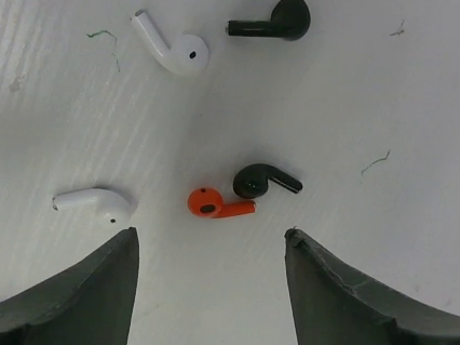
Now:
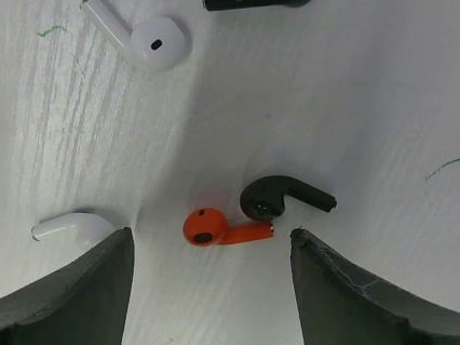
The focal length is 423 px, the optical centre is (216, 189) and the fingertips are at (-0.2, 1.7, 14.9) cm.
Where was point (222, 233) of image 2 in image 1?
[218, 208]
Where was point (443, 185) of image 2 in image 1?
[372, 178]
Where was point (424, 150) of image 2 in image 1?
[362, 151]
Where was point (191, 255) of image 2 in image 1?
[192, 224]
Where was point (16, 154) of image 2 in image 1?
[52, 136]
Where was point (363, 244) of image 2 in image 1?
[317, 220]
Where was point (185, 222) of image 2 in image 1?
[189, 197]
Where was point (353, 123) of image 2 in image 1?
[317, 128]
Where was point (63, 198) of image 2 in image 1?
[85, 175]
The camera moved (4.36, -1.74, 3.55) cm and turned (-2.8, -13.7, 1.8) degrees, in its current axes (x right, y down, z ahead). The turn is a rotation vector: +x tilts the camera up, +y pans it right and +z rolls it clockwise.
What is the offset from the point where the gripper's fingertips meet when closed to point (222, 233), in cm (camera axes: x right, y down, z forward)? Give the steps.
Same point in image 1: (218, 208)
Lens distortion: small
Without the rotation = (218, 208) rotated by (2.8, 13.7, -1.8) degrees = (321, 186)
Parallax in x = 321 - 222 = 99 px
Pixels from centre = 321 - 216 = 105 px
Depth = (focal length · move right - pixels from centre · move ahead) / parallax = (423 · 4.36 - 105 · 3.55) / 99 = (1844.28 - 372.75) / 99 = 1471.53 / 99 = 14.9 cm
Right of the camera = (x - centre x) · depth / focal length = (222 - 216) · 14.9 / 423 = 0.2 cm
Down from the camera = (y - centre y) · depth / focal length = (233 - 189) · 14.9 / 423 = 1.5 cm
Offset = (right, down, depth) - fingertips = (0.2, 1.5, 14.9) - (-0.2, 1.7, 14.9) = (0.4, -0.2, 0.0) cm
Is that point where the fingertips would close? yes
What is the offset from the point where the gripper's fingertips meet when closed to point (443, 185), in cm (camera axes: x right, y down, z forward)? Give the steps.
Same point in image 1: (372, 178)
Lens distortion: small
Without the rotation = (372, 178) rotated by (2.8, 13.7, -1.8) degrees = (501, 147)
Parallax in x = 501 - 443 = 58 px
Pixels from centre = 501 - 216 = 285 px
Depth = (focal length · move right - pixels from centre · move ahead) / parallax = (423 · 4.36 - 285 · 3.55) / 58 = (1844.28 - 1011.75) / 58 = 832.53 / 58 = 14.4 cm
Right of the camera = (x - centre x) · depth / focal length = (443 - 216) · 14.4 / 423 = 7.7 cm
Down from the camera = (y - centre y) · depth / focal length = (185 - 189) · 14.4 / 423 = -0.1 cm
Offset = (right, down, depth) - fingertips = (7.7, -0.1, 14.4) - (-0.2, 1.7, 14.9) = (7.9, -1.8, -0.5) cm
Is that point where the fingertips would close? no
